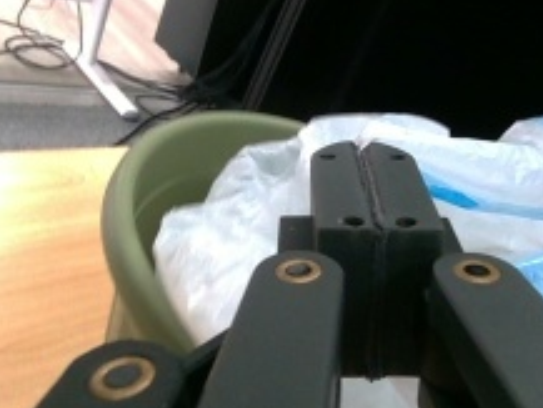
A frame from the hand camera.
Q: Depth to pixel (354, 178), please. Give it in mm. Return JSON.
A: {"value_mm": 105}
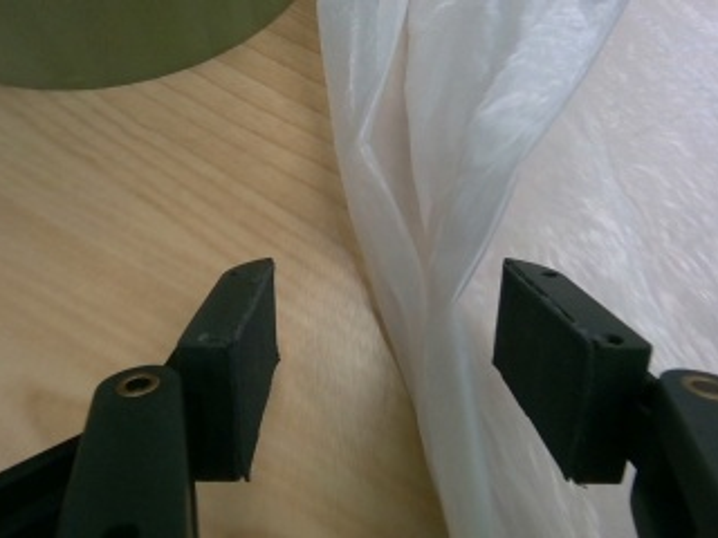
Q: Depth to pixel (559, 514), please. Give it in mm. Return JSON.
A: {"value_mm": 105}
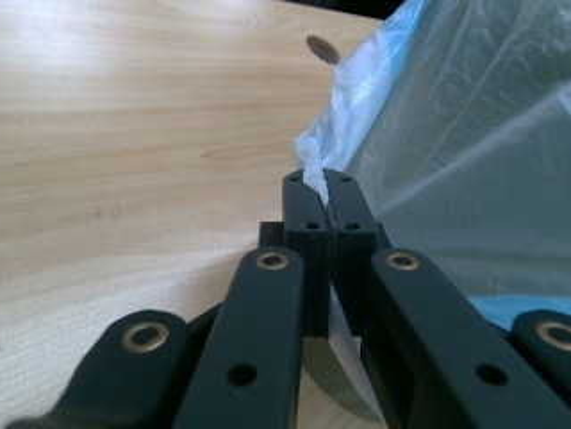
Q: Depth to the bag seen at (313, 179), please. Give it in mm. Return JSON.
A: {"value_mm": 122}
